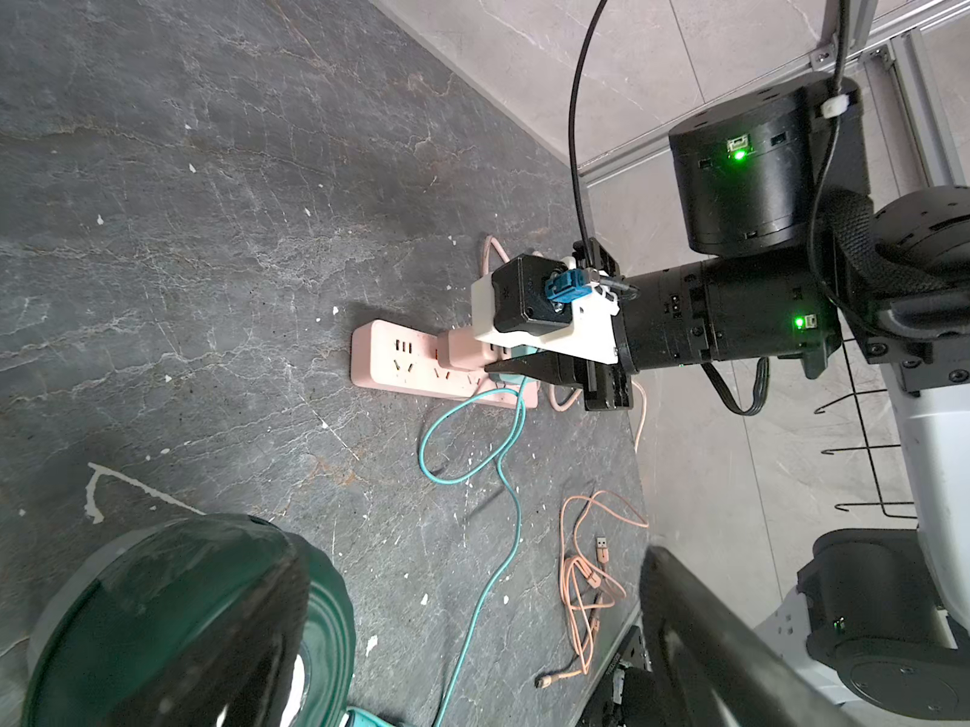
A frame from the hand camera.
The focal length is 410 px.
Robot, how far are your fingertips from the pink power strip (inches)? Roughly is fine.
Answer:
9 in.
